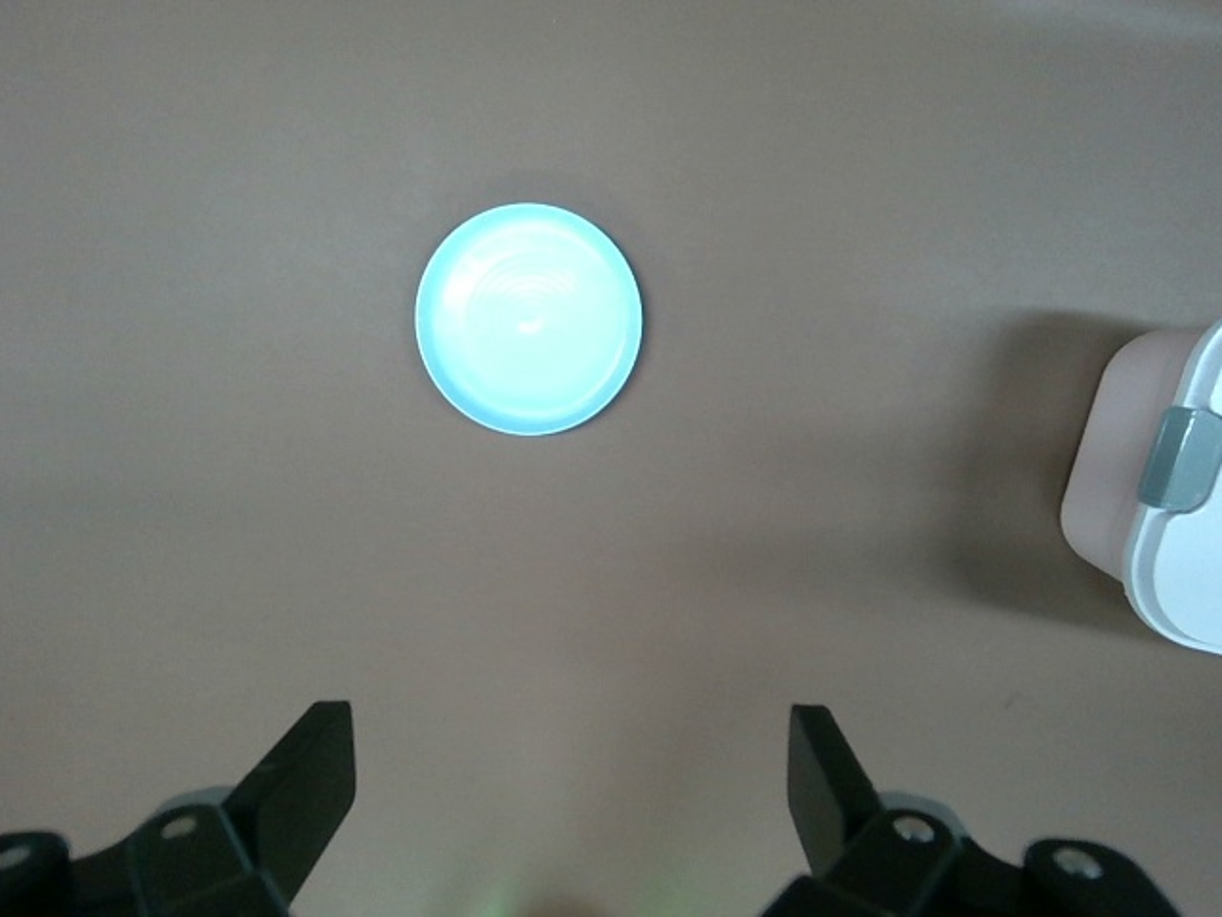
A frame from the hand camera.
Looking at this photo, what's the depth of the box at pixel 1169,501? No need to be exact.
18 inches
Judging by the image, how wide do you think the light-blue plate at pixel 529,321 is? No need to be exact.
7 inches
